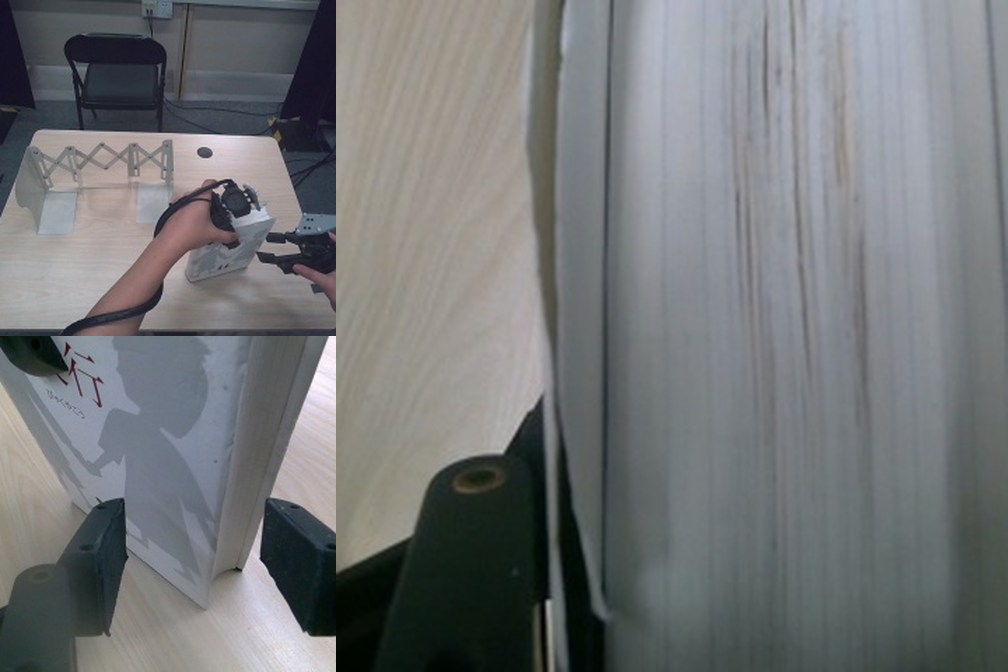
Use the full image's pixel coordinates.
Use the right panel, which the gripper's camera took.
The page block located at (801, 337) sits 0.065 meters from the camera.
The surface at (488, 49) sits 0.284 meters from the camera.
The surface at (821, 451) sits 0.064 meters from the camera.
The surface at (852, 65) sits 0.066 meters from the camera.
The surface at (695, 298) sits 0.067 meters from the camera.
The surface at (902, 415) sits 0.063 meters from the camera.
